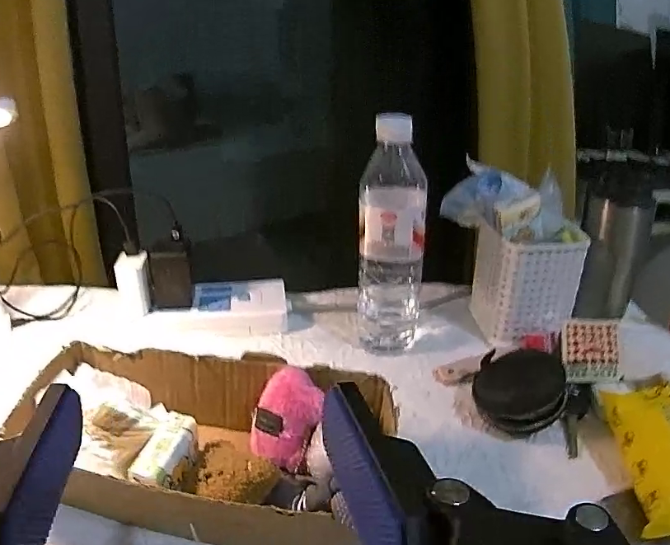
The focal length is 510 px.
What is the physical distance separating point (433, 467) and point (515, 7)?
87.0 centimetres

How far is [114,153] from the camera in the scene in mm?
819

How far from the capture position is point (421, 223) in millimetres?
450

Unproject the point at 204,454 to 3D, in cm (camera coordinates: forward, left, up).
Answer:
(33.1, 8.6, -12.9)

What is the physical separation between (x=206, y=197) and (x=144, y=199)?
12.6 centimetres

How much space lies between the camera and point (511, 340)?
1.673 ft

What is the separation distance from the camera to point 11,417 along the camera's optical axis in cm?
29.6

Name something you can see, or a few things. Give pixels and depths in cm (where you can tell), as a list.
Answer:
- white basket [527,288]: 48.3 cm
- brown plush [238,470]: 30.4 cm
- water bottle [391,247]
- green-white tissue pack [164,445]: 31.3 cm
- black round case [518,400]: 38.6 cm
- shallow cardboard box [209,523]: 27.6 cm

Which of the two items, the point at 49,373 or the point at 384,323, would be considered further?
the point at 384,323

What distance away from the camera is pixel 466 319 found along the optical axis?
0.565 m

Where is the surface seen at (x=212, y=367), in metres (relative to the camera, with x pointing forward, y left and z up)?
(0.377, 0.093, -0.073)

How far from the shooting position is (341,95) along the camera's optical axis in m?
1.041

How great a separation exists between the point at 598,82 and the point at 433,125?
2.263ft

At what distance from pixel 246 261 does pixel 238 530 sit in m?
0.849

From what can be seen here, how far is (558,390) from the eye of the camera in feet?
1.258

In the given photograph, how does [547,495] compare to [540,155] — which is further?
[540,155]

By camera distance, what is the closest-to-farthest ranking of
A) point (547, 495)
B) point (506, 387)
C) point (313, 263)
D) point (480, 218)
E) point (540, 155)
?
point (547, 495)
point (506, 387)
point (480, 218)
point (540, 155)
point (313, 263)

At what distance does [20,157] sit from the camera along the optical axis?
0.605 m
